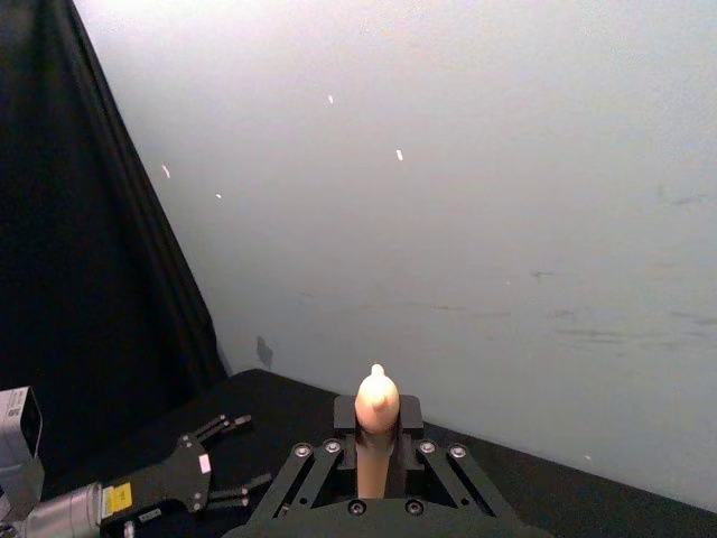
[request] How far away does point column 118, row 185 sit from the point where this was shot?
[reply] 93.7 cm
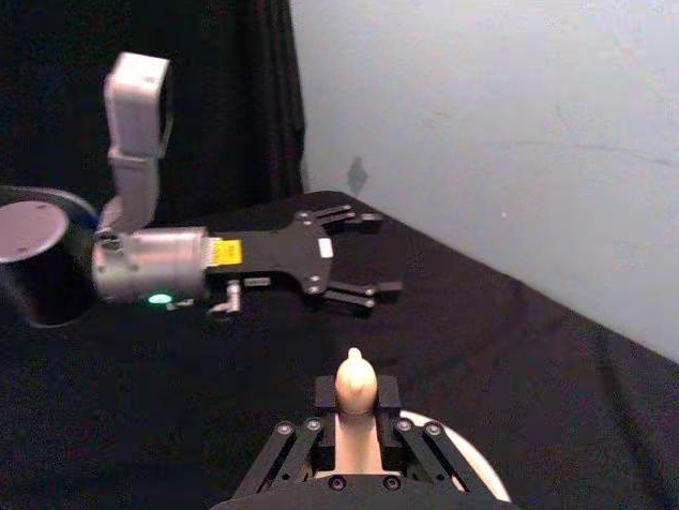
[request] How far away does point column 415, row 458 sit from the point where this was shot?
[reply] 12.2 cm
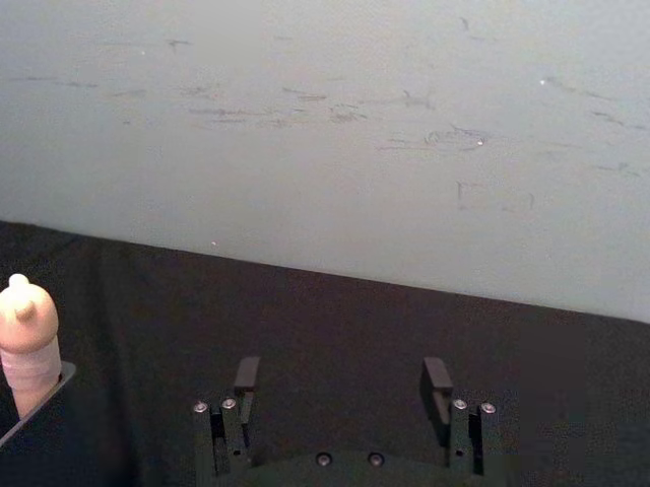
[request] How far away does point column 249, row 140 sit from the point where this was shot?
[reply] 38.8 cm
